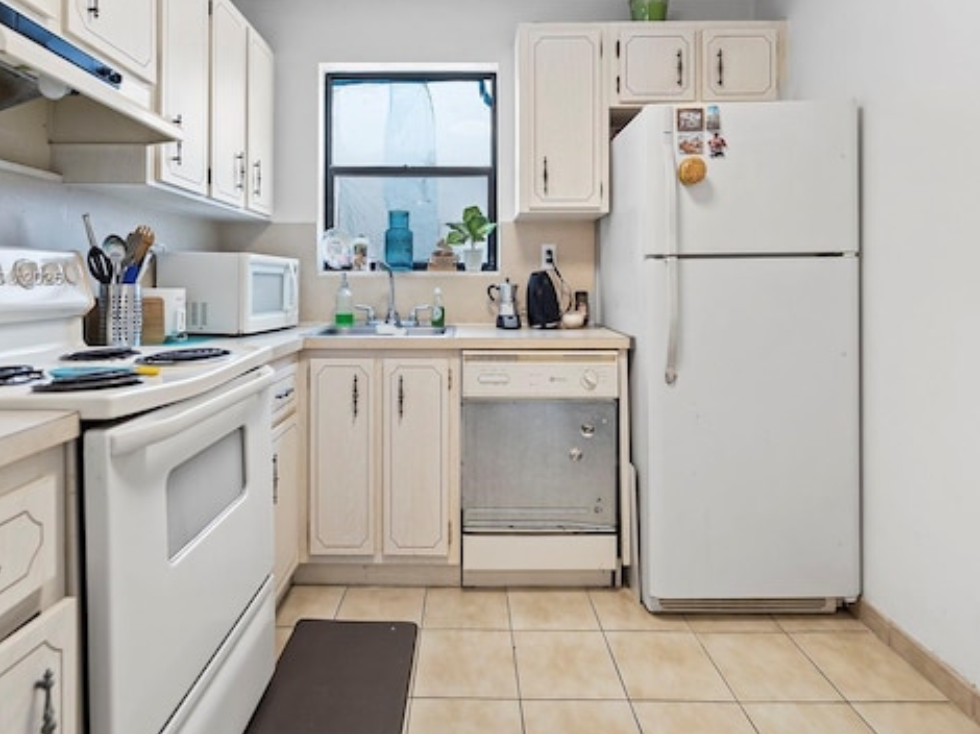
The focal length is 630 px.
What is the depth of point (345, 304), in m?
2.955
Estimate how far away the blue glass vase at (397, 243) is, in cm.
313.5
